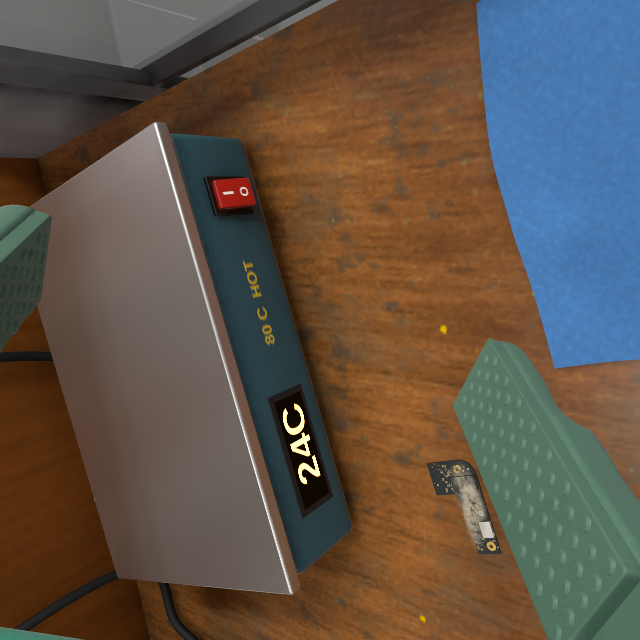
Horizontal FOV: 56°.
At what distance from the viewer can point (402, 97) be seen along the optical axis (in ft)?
0.81

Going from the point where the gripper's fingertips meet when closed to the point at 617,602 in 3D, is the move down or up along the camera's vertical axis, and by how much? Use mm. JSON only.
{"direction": "down", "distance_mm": 44}

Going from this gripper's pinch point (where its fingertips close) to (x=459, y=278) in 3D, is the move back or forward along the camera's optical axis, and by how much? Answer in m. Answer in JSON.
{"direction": "forward", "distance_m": 0.101}

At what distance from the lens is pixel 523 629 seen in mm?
259

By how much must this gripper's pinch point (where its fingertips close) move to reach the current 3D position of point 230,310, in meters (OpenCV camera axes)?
(-0.027, -0.004, 0.116)

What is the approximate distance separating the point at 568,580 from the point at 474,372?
0.06m

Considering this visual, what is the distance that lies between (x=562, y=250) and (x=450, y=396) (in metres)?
0.08

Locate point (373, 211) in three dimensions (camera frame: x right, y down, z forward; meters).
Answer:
(0.023, -0.047, 0.264)

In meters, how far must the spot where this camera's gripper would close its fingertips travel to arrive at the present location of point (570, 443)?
0.07

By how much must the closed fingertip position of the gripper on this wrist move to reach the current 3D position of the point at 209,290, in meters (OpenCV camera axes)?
(-0.034, -0.012, 0.105)

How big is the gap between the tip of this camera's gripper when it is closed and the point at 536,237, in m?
0.12

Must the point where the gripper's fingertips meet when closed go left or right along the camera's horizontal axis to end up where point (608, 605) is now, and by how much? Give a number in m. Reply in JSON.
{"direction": "right", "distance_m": 0.056}

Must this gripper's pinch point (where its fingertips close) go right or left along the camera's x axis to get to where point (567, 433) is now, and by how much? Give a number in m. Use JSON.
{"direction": "right", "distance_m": 0.060}

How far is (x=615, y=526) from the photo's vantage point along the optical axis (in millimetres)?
99

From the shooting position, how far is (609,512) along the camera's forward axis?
10.1 cm

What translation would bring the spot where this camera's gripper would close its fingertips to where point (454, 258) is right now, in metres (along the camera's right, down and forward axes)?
(0.066, -0.025, 0.100)

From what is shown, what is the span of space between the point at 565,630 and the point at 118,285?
23.6 cm

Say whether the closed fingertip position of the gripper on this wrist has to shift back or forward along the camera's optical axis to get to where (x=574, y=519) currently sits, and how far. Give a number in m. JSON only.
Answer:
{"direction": "back", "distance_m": 0.042}

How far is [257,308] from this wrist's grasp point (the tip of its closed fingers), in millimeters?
131

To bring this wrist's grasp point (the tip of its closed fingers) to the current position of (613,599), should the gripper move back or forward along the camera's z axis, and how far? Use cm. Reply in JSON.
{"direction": "back", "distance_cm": 5.3}
